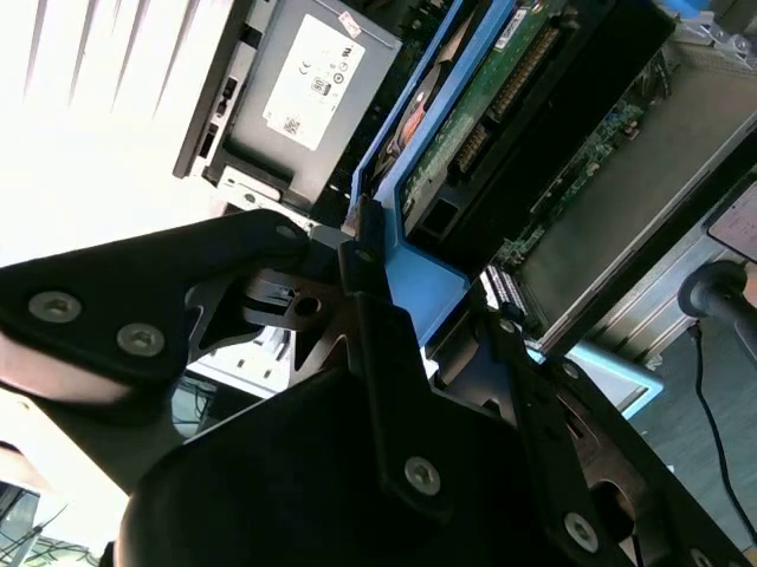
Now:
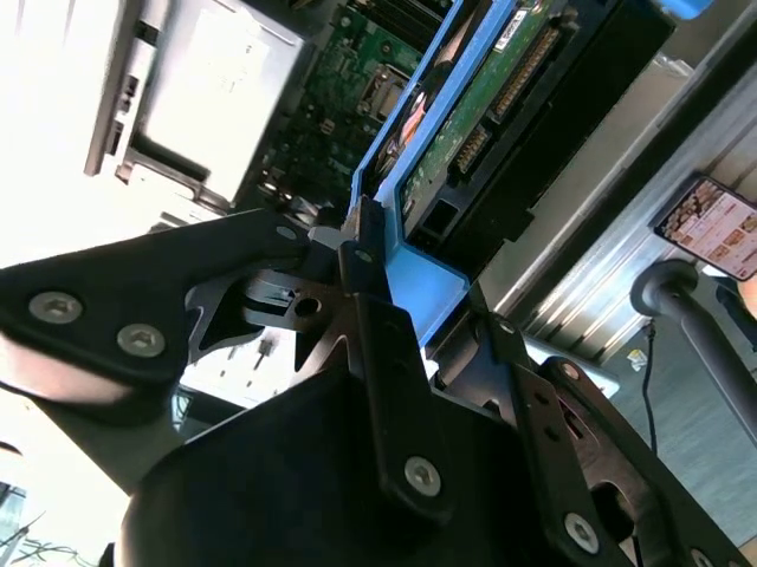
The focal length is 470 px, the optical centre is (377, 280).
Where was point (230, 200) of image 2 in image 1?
[313, 201]
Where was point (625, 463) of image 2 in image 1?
on the gripper
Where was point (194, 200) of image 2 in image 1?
[279, 201]
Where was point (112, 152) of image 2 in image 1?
[203, 155]
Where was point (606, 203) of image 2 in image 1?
[688, 207]
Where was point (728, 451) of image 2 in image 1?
[740, 452]
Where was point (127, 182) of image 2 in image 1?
[215, 184]
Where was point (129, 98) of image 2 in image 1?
[225, 100]
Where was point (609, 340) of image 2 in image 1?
[654, 341]
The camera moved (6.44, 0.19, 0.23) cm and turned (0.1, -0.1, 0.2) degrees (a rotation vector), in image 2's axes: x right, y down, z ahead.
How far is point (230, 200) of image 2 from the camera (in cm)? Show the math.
In image 1: (313, 201)
Lens distortion: small
With the camera's turn undone = (313, 201) rotated by (-0.1, 0.1, -0.2) degrees = (314, 202)
Shift in x = 314 − 230 = 84 px
Pixels from centre = 314 − 377 = -63 px
Depth = (focal length × move right − pixels from centre × move ahead) ÷ shift = (470 × 6.44 − (-63) × 0.23) ÷ 84 = (3026.8 − (-14.49)) ÷ 84 = 3041.29 ÷ 84 = 36.2 cm
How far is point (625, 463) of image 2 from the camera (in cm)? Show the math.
In image 1: it moves with the camera, so can't triangulate
Depth by eye ≈ 9.6 cm
